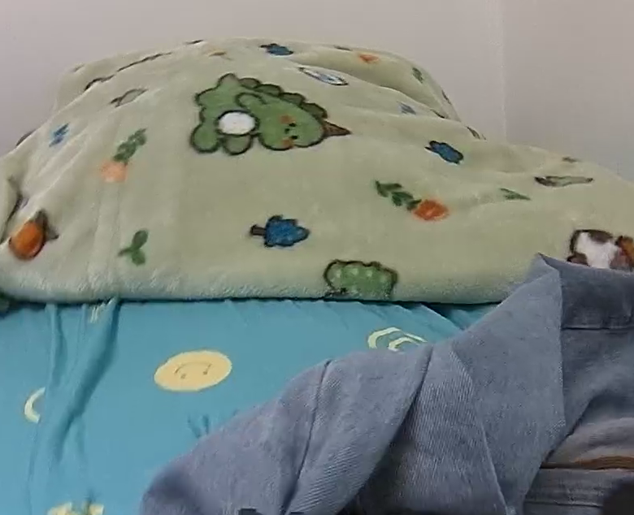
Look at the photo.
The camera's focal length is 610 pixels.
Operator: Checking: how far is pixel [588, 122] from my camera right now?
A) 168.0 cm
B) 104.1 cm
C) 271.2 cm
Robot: B
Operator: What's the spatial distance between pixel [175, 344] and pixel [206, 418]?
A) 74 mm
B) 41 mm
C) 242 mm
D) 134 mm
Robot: D
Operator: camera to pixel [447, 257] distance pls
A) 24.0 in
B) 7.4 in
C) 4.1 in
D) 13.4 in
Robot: A
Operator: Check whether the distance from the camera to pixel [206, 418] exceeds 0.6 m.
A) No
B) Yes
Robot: A
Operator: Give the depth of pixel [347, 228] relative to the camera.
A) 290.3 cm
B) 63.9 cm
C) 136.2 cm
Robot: B
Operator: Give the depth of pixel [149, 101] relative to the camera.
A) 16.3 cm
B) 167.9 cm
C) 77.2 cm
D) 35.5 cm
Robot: C
